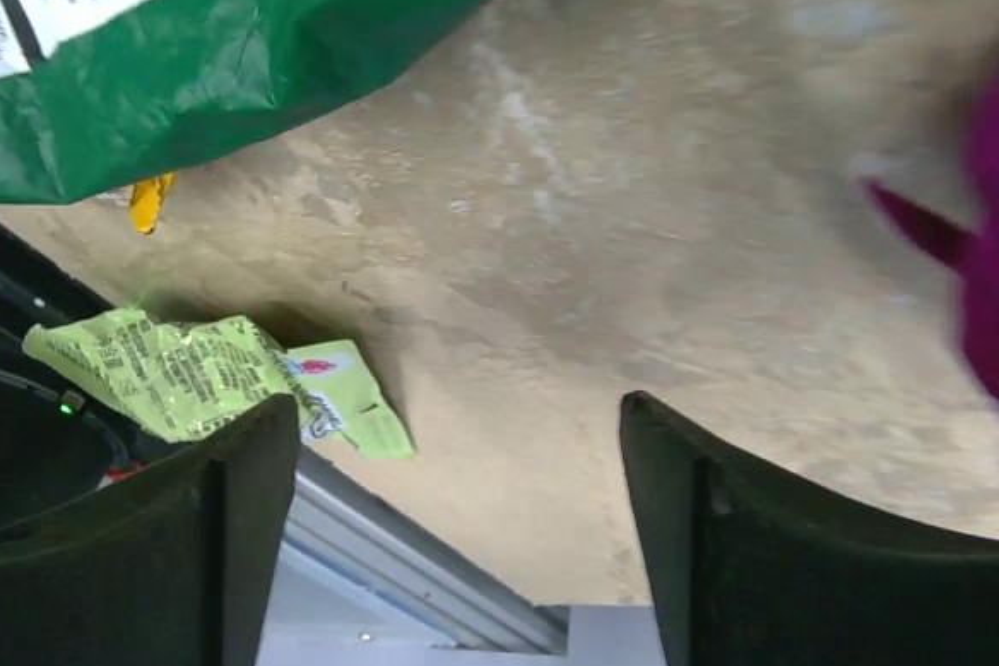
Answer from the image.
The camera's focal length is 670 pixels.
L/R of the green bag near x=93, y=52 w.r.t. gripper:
left
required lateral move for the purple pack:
right
